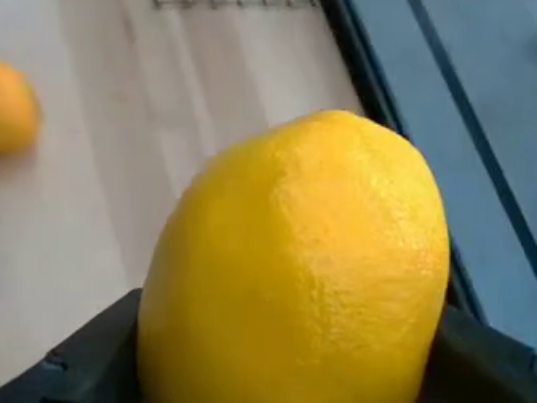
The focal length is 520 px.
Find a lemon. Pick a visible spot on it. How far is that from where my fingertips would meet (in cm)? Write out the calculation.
Where the fingertips would meet: pixel (266, 317), depth ~ 10.9 cm
Lemon: pixel (290, 311), depth ~ 7.4 cm
Ahead = object depth - fingertip depth = 7.4 - 10.9 = -3.5 cm
Right of the fingertips ~ 0.0 cm
Down from the fingertips ~ -0.7 cm
Distance = sqrt(ahead**2 + right**2 + down**2) = sqrt((-3.5)**2 + 0.0**2 + (-0.7)**2) = 3.6 cm
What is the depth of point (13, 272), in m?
0.312
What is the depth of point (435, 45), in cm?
190.3
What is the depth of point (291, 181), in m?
0.077
